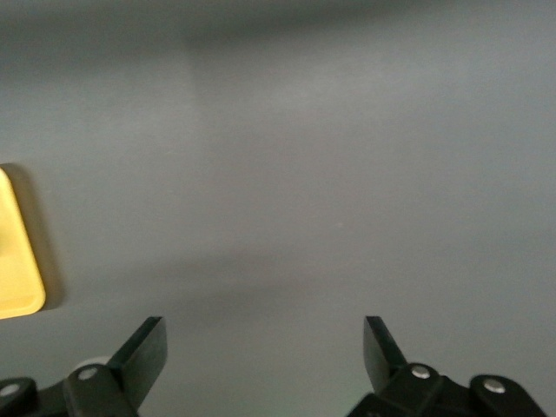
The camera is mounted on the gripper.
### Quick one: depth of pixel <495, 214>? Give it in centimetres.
approx. 56.4 cm

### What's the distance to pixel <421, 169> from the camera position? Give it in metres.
approx. 0.552 m

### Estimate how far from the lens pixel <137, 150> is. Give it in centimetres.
approx. 55.0 cm

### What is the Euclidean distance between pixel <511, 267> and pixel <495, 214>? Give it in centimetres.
approx. 10.1 cm

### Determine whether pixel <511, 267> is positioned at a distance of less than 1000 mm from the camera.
yes

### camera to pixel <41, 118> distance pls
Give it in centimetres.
approx. 54.3 cm

